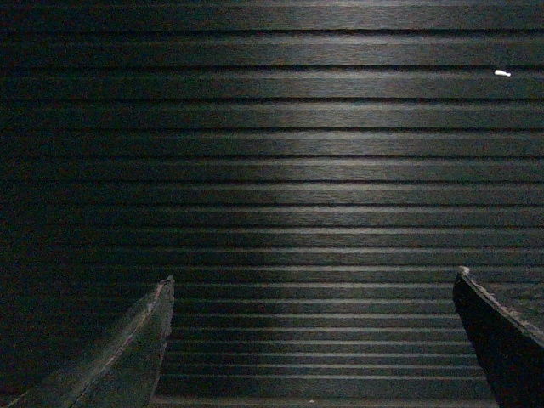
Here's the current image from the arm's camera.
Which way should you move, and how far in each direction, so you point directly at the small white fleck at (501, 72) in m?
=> 0.145 right; 0.033 up
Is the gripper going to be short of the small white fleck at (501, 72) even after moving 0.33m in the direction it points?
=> nope
